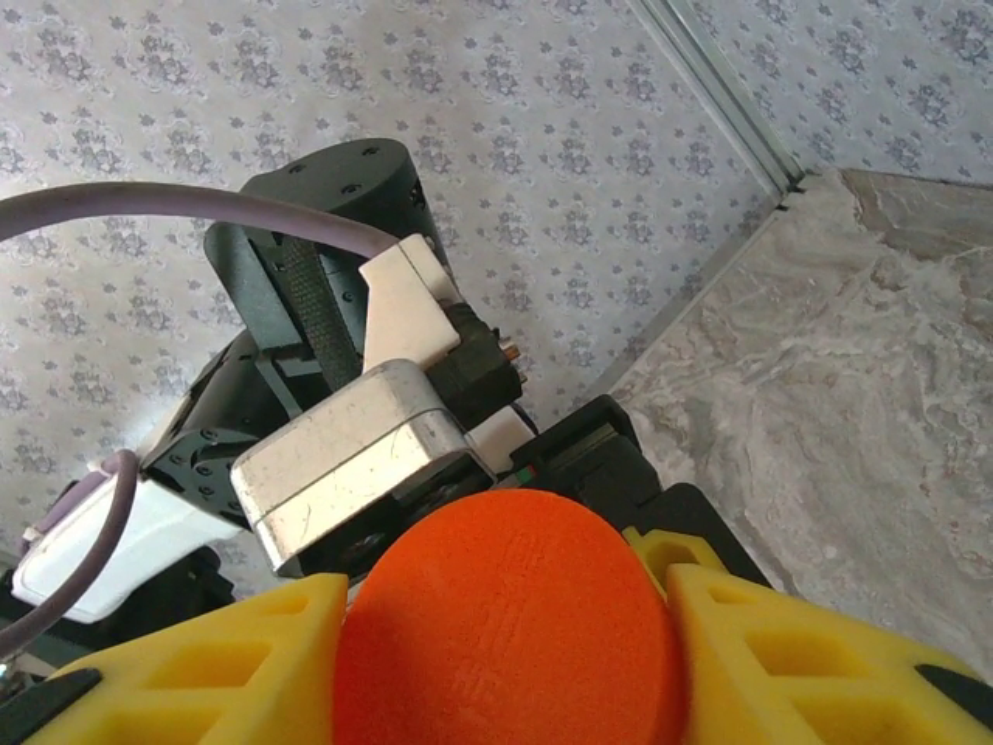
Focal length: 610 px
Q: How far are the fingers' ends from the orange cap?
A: around 15 mm
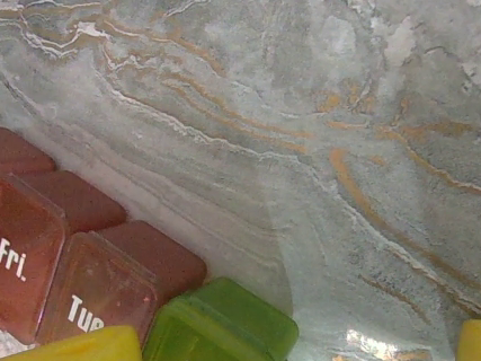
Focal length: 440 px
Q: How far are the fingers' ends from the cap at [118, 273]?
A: around 44 mm
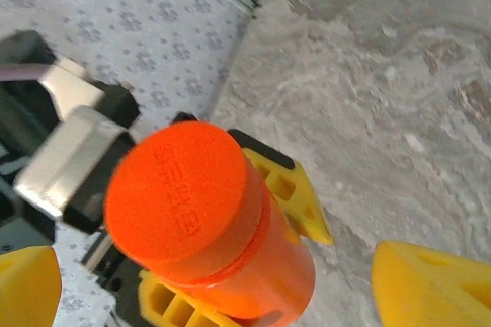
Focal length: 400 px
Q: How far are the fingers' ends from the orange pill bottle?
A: around 23 mm
